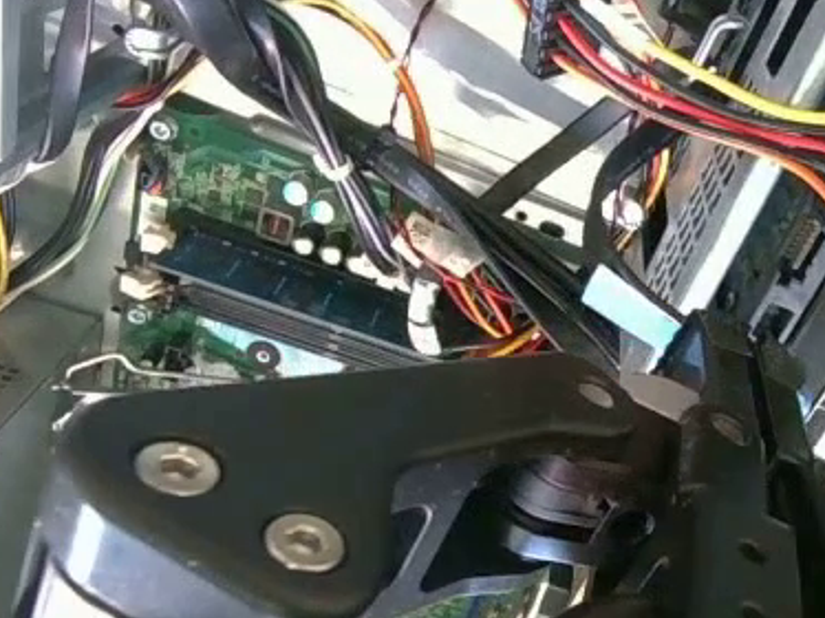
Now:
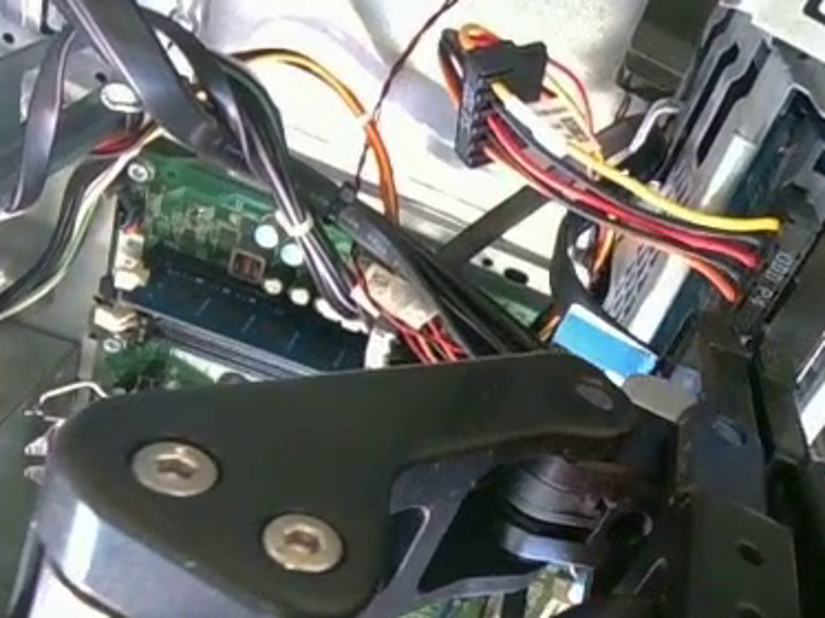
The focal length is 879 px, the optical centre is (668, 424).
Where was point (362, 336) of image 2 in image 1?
[399, 293]
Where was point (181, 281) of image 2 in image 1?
[209, 243]
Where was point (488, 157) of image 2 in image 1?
[558, 67]
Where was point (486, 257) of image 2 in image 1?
[520, 210]
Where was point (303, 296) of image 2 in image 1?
[334, 256]
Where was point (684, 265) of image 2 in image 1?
[773, 173]
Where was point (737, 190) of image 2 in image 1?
out of view
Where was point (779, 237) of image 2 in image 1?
out of view
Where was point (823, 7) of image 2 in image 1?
out of view
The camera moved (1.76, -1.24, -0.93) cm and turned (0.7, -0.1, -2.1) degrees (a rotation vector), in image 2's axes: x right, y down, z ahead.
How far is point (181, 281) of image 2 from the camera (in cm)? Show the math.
Match in image 1: (209, 243)
Lens distortion: small
Corrected for the turn = (209, 243) rotated by (-0.7, 0.1, 2.1) degrees = (219, 238)
Shift in y = 238 − 281 = -43 px
Pixels from centre = 238 − 424 = -186 px
Depth = (focal length × move down − pixels from centre × move ahead) ÷ shift = (879 × (-1.24) − (-186) × (-0.93)) ÷ (-43) = (-1089.96 − 172.98) ÷ (-43) = -1262.94 ÷ (-43) = 29.4 cm
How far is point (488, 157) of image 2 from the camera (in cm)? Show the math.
Match in image 1: (558, 67)
Lens distortion: small
Corrected for the turn = (558, 67) rotated by (-0.7, 0.1, 2.1) degrees = (573, 76)
Shift in x = 573 − 488 = 85 px
Pixels from centre = 573 − 668 = -95 px
Depth = (focal length × move right − pixels from centre × move ahead) ÷ shift = (879 × 1.76 − (-95) × (-0.93)) ÷ 85 = (1547.04 − 88.35) ÷ 85 = 1458.69 ÷ 85 = 17.2 cm
